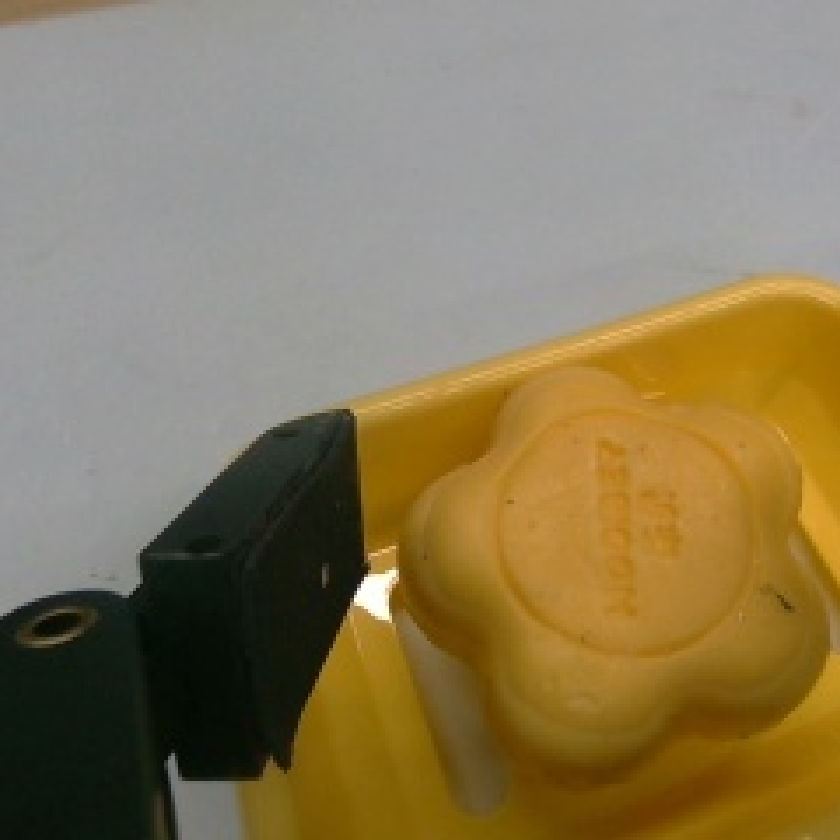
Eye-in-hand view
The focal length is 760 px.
the yellow flower-shaped soap aperture needed:
0.059 m
depth reading for the yellow flower-shaped soap:
0.104 m
